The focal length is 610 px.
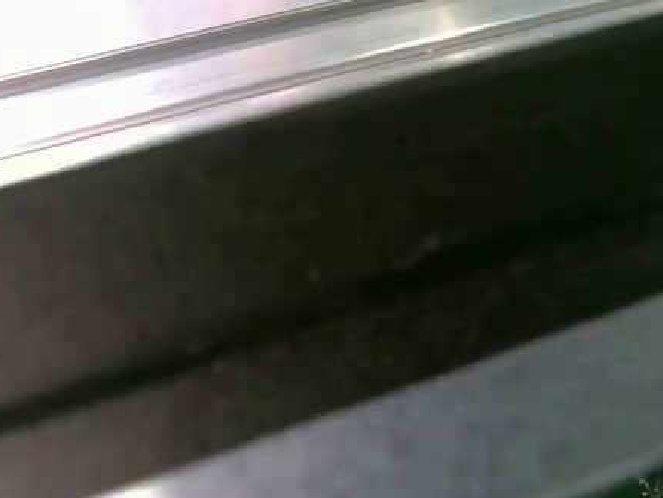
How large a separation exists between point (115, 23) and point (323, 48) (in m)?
0.067

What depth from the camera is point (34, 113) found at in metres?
0.195

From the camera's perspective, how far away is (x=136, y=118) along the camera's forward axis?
0.196 m

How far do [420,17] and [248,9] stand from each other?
0.058m

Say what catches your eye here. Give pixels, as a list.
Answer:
- case wall (394, 237)

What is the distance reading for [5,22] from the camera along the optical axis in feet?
0.652

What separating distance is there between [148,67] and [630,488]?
19.5 centimetres

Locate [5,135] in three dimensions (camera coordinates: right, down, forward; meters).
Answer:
(-0.100, -0.035, 0.194)

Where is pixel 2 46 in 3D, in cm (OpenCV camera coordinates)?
(-10.3, -6.4, 19.8)

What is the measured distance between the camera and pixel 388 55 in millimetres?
200

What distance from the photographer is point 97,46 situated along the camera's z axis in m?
0.199

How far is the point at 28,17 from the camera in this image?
19.9 cm

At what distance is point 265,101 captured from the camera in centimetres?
19.6

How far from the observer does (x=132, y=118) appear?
0.641ft
